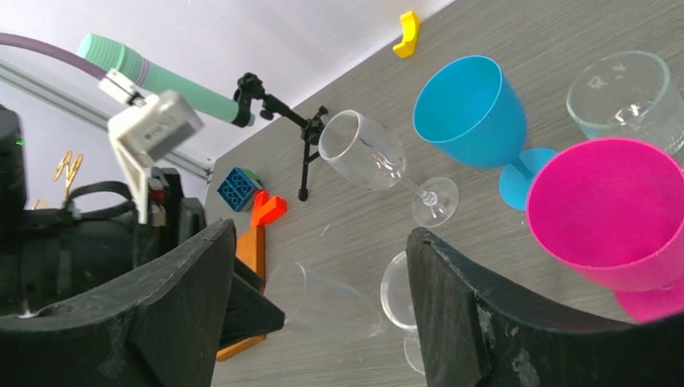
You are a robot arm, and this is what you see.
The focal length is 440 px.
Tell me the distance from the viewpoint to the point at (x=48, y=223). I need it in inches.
9.4 inches
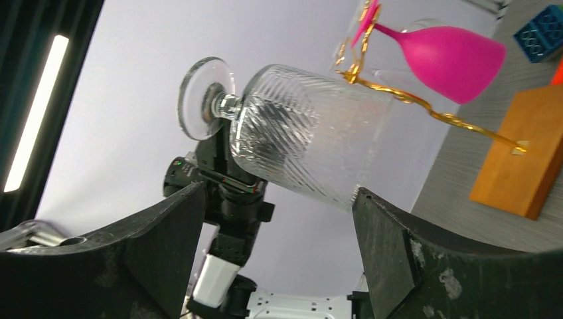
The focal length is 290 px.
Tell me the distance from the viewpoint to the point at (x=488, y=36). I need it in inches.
29.6 inches
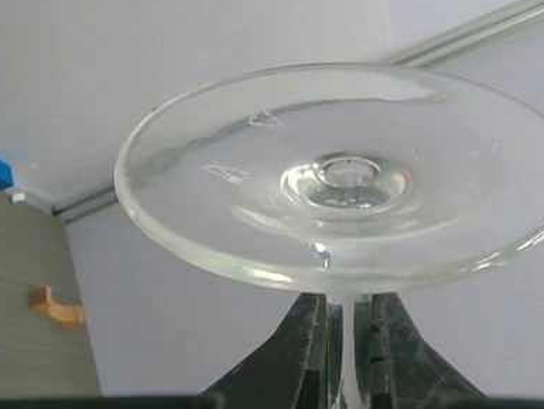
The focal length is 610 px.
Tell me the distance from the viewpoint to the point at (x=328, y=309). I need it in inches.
5.2 inches
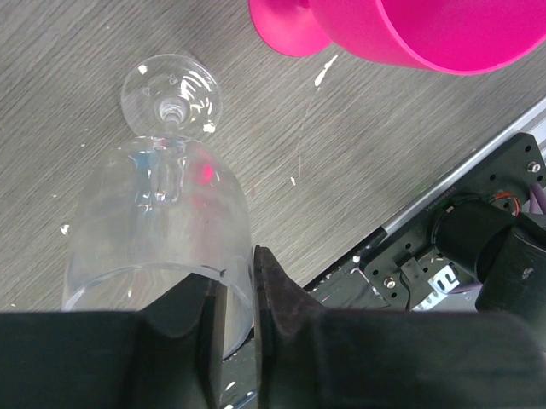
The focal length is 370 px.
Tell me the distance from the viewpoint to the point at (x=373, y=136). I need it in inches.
12.5 inches
